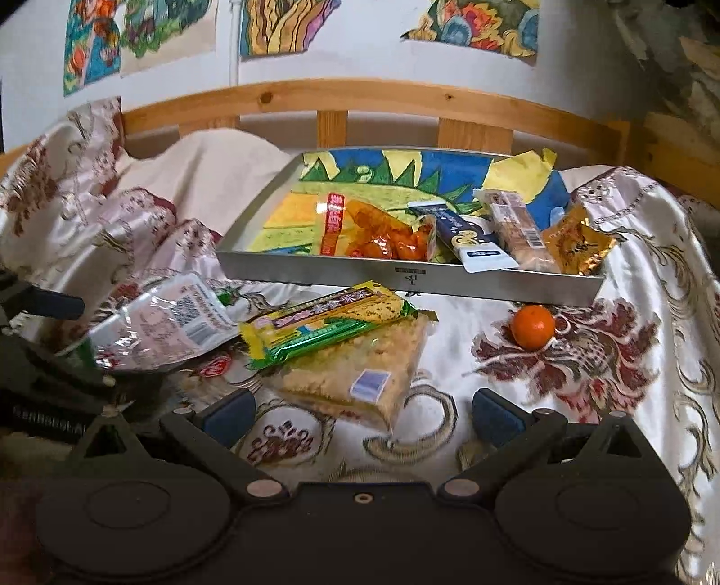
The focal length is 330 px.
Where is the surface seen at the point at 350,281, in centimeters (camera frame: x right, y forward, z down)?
(-1.1, 28.2, -2.4)

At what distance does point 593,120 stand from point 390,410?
22.56 inches

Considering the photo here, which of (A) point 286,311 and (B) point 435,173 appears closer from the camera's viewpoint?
(A) point 286,311

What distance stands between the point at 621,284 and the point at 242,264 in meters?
0.353

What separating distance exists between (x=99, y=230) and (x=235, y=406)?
0.344 meters

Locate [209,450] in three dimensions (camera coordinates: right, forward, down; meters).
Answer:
(-0.036, 0.067, 0.032)

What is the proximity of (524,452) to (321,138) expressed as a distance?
52.4 cm

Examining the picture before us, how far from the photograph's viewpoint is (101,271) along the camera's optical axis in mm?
265

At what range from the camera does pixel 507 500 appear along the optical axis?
5.0cm

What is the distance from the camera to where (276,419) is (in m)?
0.183

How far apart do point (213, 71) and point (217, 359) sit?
0.575m

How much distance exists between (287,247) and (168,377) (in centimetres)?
18.8

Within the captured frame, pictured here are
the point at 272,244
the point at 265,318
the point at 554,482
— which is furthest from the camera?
the point at 272,244

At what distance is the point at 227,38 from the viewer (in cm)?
43.1

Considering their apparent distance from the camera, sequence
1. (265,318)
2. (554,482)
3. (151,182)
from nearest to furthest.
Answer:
1. (554,482)
2. (265,318)
3. (151,182)

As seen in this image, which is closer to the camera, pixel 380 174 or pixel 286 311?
pixel 286 311

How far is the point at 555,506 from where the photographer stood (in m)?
0.045

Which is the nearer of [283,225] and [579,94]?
[283,225]

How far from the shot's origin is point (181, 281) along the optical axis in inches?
9.80

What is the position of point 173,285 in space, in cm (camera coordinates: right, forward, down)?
(-15.6, 24.5, -2.0)

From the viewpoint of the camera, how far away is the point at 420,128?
18.31 inches

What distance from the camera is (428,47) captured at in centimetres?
43.0

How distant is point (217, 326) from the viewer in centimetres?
24.5
